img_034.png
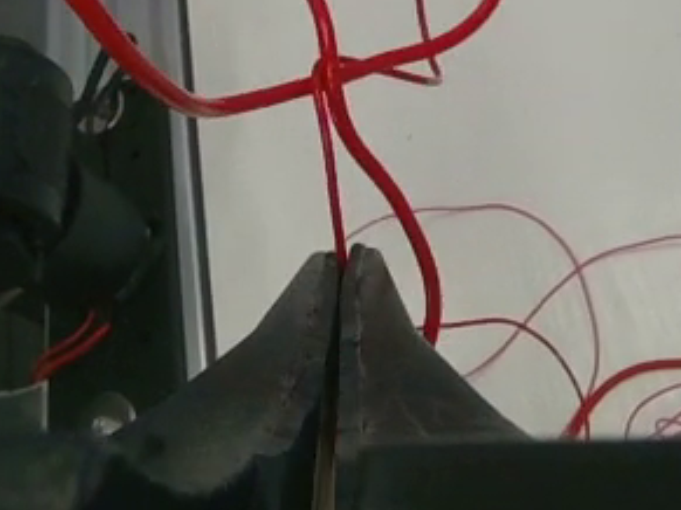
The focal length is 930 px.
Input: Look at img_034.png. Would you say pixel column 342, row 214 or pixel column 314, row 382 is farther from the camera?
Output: pixel column 342, row 214
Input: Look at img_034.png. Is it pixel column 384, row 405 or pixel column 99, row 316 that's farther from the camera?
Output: pixel column 99, row 316
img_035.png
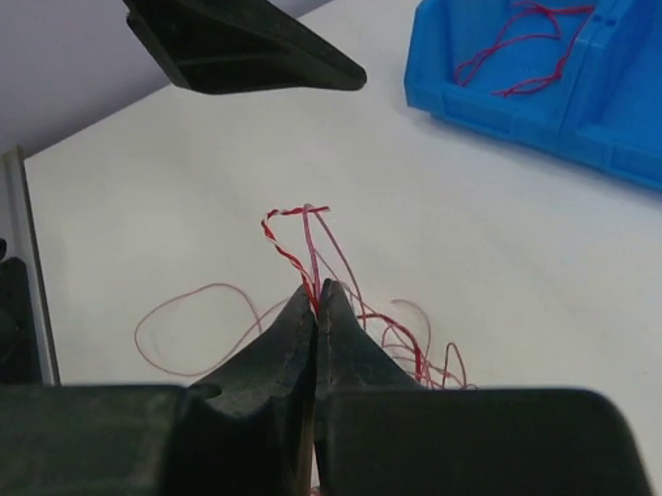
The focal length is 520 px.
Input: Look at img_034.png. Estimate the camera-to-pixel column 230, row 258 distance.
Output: about 42.7 cm
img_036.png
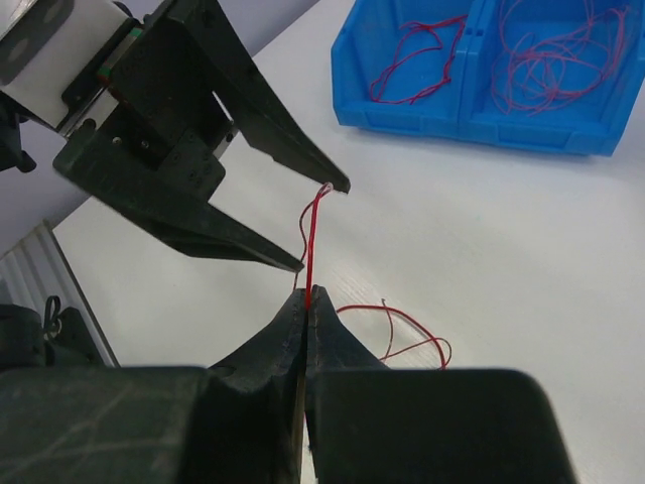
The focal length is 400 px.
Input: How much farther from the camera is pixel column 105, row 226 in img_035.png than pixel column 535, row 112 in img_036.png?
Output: 8.1 cm
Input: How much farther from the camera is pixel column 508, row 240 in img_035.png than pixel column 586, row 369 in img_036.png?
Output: 9.0 cm
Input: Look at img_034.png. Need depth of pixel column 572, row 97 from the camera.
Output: about 38.1 cm
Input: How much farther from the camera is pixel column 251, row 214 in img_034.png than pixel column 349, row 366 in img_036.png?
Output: 35.5 cm
